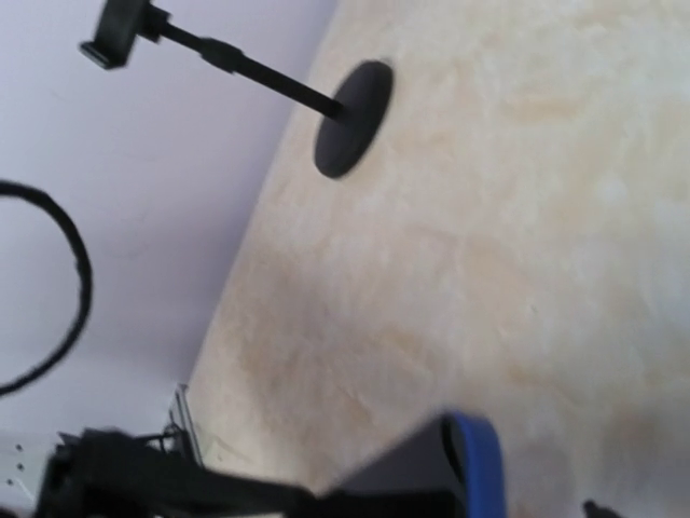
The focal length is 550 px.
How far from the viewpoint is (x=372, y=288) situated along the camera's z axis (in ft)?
1.186

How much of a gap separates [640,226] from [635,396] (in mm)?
64

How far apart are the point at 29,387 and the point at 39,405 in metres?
0.029

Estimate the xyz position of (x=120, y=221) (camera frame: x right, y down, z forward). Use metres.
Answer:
(-0.295, -0.050, 0.709)

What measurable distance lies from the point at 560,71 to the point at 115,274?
0.631m

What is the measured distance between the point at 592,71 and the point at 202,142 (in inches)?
22.91

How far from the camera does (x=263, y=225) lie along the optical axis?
2.140ft

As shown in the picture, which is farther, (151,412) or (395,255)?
(151,412)

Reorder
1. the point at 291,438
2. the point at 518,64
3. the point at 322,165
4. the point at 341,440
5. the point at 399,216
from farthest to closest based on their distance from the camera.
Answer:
1. the point at 322,165
2. the point at 291,438
3. the point at 399,216
4. the point at 341,440
5. the point at 518,64

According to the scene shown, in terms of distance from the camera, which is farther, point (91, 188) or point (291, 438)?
point (91, 188)

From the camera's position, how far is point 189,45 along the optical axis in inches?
16.68

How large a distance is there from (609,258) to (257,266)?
46.6 cm

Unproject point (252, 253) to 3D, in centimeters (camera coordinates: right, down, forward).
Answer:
(-10.4, -0.8, 65.5)

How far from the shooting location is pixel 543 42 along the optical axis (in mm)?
280

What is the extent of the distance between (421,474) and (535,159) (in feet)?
0.650

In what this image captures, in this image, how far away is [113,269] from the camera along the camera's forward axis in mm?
717

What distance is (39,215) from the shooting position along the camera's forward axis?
26.41 inches

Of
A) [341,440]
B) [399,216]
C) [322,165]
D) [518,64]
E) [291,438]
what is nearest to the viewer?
[518,64]

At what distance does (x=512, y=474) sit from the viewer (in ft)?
0.673

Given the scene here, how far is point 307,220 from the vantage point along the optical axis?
51.8 centimetres

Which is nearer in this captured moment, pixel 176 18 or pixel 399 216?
pixel 399 216

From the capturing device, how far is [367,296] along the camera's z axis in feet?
1.198

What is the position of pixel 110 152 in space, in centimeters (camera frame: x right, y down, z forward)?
(-30.3, -14.1, 68.9)
